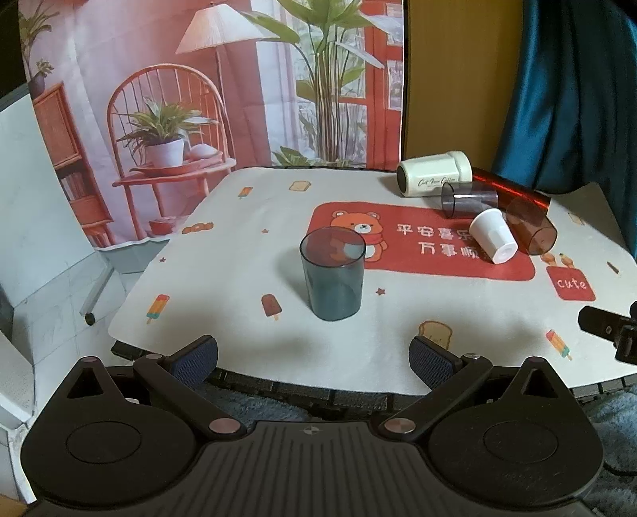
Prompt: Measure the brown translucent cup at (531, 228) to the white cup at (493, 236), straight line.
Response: 8.8 cm

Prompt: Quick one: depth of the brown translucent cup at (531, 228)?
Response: 38.2 cm

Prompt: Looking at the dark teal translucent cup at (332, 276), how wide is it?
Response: 6.2 cm

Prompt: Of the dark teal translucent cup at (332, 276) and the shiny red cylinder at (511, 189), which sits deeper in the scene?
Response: the shiny red cylinder

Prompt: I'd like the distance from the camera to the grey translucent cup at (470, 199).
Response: 44.7 cm

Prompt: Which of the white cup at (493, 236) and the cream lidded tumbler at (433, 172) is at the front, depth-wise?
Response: the white cup

